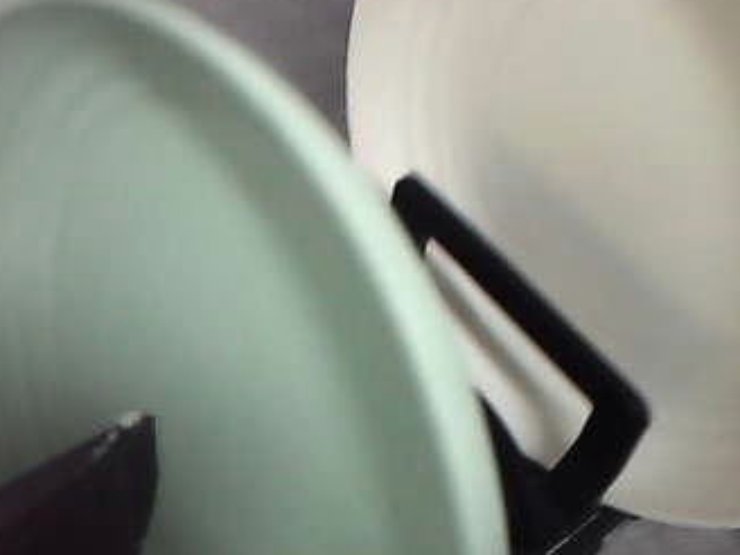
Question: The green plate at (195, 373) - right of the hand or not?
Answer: No.

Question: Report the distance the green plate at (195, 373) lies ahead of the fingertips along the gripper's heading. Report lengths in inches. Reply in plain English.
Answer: Looking down the gripper's axis, the fingertips are behind the green plate at (195, 373) by 3.3 in.

